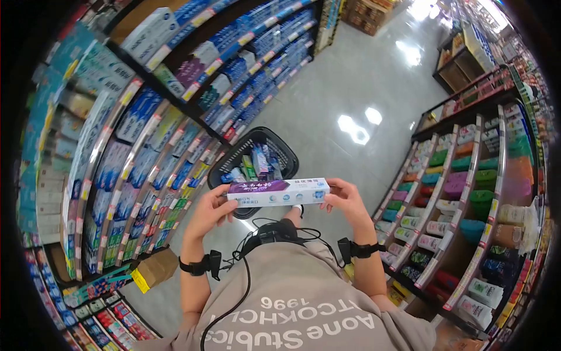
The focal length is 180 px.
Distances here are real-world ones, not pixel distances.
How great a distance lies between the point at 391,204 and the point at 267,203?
1.26 metres

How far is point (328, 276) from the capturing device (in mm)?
376

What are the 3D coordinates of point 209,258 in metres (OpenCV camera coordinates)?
(-0.187, 0.189, 0.372)

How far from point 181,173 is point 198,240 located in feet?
2.84

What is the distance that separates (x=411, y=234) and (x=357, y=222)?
0.77 meters

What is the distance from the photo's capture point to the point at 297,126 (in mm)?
1518

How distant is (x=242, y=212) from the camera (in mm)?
999

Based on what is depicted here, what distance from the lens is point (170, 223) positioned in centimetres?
121.8

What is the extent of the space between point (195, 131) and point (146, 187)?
16.61 inches

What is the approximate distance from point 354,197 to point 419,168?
1.22 meters

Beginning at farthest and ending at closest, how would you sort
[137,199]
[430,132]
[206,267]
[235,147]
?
[430,132]
[235,147]
[137,199]
[206,267]

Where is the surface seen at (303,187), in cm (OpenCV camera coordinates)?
(3.4, 1.7, 37.7)

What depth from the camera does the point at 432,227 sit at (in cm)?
71.7

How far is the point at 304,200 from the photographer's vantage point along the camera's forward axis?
38.2 cm

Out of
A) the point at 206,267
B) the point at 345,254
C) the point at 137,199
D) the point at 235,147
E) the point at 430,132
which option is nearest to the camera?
the point at 206,267

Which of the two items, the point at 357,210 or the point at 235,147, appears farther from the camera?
the point at 235,147

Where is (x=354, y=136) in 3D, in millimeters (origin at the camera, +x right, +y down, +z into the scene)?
(1463, -942, 3693)

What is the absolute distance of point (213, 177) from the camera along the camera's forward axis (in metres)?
1.08

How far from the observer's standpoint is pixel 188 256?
33.7 cm

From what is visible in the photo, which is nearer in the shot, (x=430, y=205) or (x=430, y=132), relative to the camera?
(x=430, y=205)

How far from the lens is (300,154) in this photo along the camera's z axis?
4.986 feet

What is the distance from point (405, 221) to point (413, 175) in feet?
1.49
